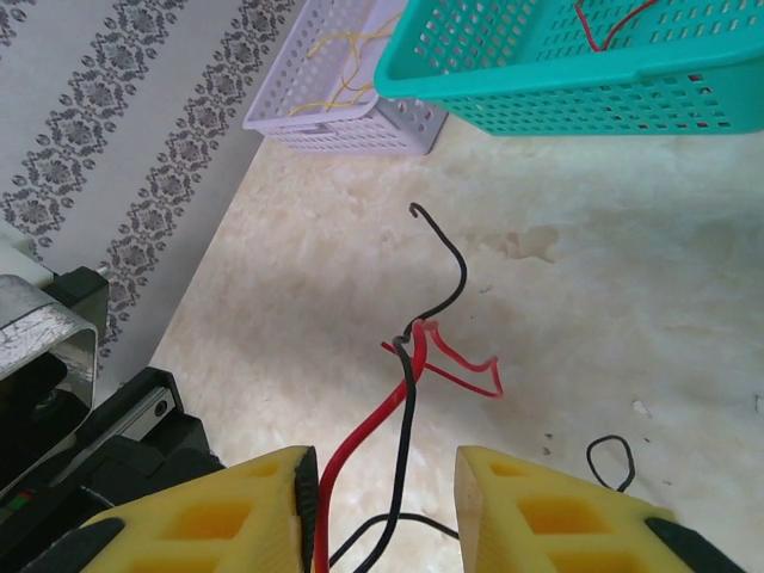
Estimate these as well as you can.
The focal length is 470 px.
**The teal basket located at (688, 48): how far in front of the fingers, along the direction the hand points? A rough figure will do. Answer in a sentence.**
In the pointing direction, the distance still to close between the jaws and the teal basket is 14 centimeters.

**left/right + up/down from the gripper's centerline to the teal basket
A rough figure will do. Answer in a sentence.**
In the wrist camera view, aligning the jaws with the teal basket takes a move of 12 centimeters right and 8 centimeters up.

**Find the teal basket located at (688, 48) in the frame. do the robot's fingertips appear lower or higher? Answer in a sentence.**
The robot's fingertips are lower in the frame.

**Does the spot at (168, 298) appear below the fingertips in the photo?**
No.

